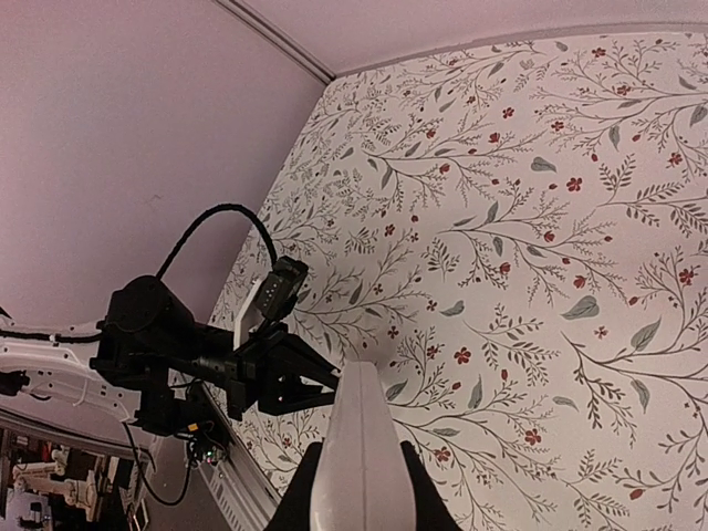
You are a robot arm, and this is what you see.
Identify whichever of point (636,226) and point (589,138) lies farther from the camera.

Point (589,138)

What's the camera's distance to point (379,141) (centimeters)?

Roughly 57.1 cm

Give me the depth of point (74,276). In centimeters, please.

Roughly 61.1 cm

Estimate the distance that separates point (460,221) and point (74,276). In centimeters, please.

Roughly 71.2 cm

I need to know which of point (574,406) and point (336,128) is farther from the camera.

Point (336,128)

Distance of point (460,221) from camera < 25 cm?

No

